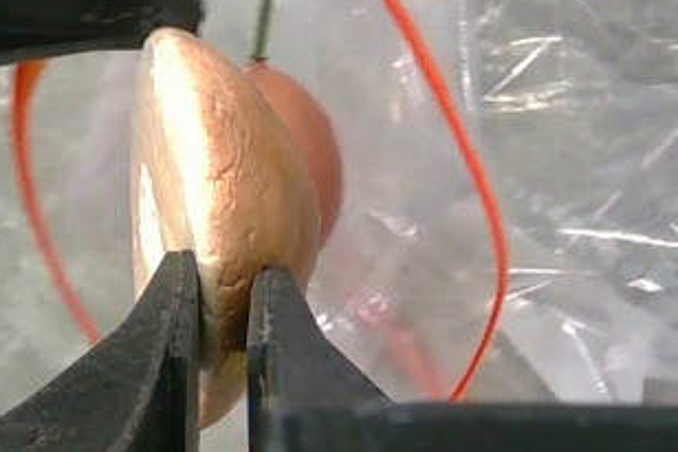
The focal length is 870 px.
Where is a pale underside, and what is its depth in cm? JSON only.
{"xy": [223, 181], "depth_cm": 14.0}
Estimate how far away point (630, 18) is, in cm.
35.8
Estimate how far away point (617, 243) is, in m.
0.329
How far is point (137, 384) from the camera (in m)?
0.090
